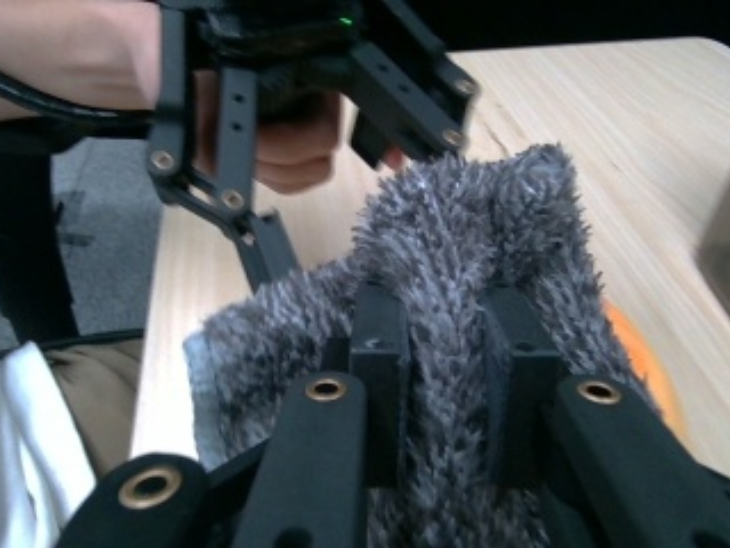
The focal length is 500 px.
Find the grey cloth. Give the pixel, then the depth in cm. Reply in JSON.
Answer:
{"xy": [471, 240], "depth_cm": 8.6}

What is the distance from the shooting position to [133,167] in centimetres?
152.2

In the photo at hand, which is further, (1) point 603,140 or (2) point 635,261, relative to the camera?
(1) point 603,140

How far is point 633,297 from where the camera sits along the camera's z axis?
29.2 cm

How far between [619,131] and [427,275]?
1.364 ft

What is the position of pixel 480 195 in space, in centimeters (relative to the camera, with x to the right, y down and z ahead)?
(2.0, -1.4, 8.6)

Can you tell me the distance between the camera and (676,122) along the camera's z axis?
16.97 inches

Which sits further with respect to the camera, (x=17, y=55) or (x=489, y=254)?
(x=17, y=55)

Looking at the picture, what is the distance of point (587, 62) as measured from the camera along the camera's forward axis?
516 millimetres

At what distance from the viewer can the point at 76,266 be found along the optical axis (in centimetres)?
124.2

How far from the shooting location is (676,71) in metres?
0.503

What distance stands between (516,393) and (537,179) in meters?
0.037

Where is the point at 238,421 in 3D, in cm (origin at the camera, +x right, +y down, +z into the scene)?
(-2.2, 2.5, 8.6)

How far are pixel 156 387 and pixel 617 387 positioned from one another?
9.32 inches

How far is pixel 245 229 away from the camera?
0.146 meters

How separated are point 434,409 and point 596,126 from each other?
1.399 feet

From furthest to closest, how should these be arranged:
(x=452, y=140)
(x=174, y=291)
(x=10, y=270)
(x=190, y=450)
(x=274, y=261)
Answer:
(x=10, y=270) > (x=174, y=291) > (x=190, y=450) > (x=452, y=140) > (x=274, y=261)

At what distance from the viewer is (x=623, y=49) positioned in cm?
54.1
